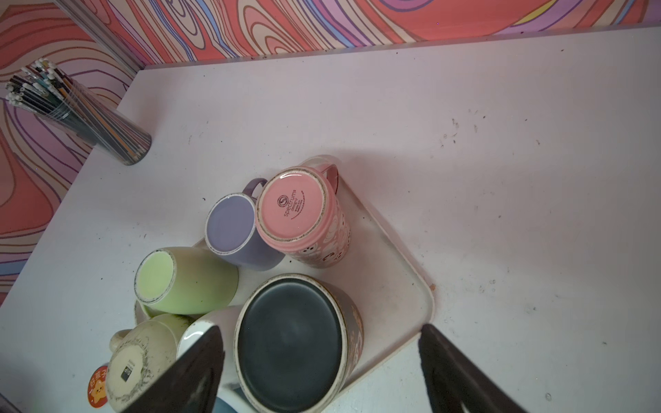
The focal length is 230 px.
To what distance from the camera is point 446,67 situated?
0.38 meters

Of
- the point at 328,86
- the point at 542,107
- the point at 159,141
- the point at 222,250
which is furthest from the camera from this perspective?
the point at 159,141

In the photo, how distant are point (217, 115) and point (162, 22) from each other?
0.28 meters

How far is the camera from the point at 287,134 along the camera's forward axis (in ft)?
1.39

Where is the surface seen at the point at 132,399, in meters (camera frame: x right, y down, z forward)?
(-0.186, 0.184, 0.234)

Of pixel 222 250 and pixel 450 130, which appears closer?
pixel 222 250

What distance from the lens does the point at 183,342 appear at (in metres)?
0.23

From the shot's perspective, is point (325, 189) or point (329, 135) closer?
point (325, 189)

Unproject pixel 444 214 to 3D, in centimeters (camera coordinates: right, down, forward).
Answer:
(16.6, 1.0, 29.9)

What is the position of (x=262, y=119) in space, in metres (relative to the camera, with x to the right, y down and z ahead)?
(-0.106, -0.159, 0.453)

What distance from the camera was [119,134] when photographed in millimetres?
466

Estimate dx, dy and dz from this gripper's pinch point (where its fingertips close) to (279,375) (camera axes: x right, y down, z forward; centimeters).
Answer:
(-2.9, 7.7, 9.1)

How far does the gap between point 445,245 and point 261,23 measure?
1.753 feet

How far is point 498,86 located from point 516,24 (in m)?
0.13

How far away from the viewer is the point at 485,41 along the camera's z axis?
1.231ft

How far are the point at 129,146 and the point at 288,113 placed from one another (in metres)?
0.35

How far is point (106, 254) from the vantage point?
44.1cm

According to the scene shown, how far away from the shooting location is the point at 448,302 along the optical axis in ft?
0.87

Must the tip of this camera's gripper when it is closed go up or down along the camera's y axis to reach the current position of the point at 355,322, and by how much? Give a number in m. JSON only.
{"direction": "down", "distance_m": 0.057}

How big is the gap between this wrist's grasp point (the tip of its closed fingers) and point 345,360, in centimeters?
10.2

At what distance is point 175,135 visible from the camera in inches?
20.03

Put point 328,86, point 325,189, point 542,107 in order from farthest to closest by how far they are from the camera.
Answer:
point 328,86, point 542,107, point 325,189

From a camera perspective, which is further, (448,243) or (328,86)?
(328,86)

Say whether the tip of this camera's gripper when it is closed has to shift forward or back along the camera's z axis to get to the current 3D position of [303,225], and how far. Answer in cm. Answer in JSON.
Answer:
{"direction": "forward", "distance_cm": 12.3}

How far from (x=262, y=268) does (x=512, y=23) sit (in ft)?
1.77

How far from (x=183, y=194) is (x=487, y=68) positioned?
1.817 ft

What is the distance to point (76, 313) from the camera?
1.350 ft
